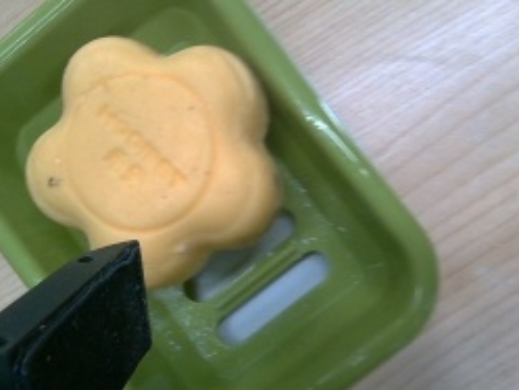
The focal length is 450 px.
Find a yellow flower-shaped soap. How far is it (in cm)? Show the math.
Pixel: (151, 172)
Endpoints: (63, 83), (268, 222)
Span in the image = √((268 - 63)² + (222 - 83)²) = 248 px
Physical span ≈ 6.3 cm
Distance from the camera = focal length · physical span / span in the image = 450 · 6.3 / 248 = 11.4 cm
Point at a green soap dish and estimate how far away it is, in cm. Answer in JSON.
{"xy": [301, 307], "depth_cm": 14.7}
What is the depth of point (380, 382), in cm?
15.2
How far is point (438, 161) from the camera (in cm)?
14.8
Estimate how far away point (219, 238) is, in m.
0.112
